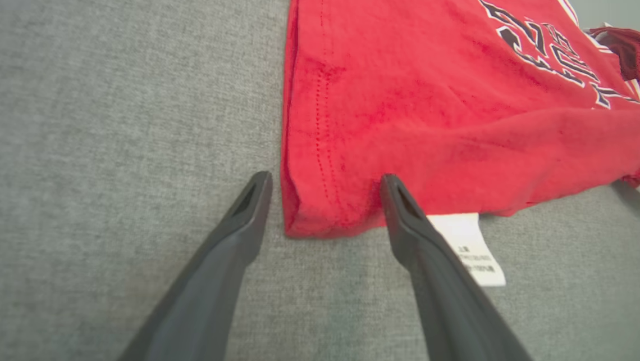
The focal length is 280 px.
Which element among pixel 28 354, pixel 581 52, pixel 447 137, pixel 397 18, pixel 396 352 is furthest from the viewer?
pixel 581 52

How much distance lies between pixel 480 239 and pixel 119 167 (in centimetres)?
13.9

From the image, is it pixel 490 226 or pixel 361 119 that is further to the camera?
pixel 490 226

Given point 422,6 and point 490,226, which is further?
point 422,6

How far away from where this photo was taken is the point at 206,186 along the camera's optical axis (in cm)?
9.0

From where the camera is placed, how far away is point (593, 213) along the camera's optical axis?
17.8 cm

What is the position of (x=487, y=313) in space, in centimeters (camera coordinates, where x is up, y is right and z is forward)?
(-2.8, 3.6, 5.9)

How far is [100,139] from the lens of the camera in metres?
0.08

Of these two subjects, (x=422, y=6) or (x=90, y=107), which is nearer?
(x=90, y=107)

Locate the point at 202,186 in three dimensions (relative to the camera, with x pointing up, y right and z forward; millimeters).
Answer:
(-2, -38, 89)

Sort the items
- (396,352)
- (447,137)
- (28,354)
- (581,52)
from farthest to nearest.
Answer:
(581,52), (447,137), (396,352), (28,354)

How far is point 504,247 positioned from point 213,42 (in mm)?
164

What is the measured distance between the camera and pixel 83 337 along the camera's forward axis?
0.229ft

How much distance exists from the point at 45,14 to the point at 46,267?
8.2 centimetres

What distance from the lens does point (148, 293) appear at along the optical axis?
0.08 m

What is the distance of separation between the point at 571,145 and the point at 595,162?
0.094ft

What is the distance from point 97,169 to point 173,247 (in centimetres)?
3.2

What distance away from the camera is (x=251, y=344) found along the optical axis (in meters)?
0.09

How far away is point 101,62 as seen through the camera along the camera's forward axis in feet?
0.28

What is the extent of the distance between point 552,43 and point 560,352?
25.5 cm

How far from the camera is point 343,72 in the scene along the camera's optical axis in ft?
0.40

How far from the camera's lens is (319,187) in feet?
0.33

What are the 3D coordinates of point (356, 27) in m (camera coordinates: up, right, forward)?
(0.078, 0.018, 0.134)
